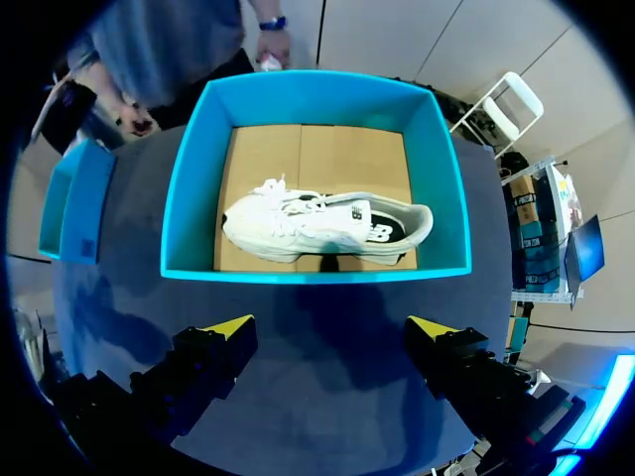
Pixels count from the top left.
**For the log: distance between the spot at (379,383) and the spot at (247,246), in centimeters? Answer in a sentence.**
The spot at (379,383) and the spot at (247,246) sit about 33.3 centimeters from each other.

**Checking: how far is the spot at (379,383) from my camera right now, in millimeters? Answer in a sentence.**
The depth of the spot at (379,383) is 321 millimeters.

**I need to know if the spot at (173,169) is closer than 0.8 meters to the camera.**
Yes

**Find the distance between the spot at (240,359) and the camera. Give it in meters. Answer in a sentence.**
Looking through the camera, the spot at (240,359) is about 0.082 meters away.

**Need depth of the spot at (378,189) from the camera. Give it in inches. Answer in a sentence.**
The spot at (378,189) sits 14.3 inches from the camera.

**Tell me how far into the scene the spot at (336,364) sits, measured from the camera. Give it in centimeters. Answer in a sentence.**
The spot at (336,364) is at a depth of 31.9 centimeters.

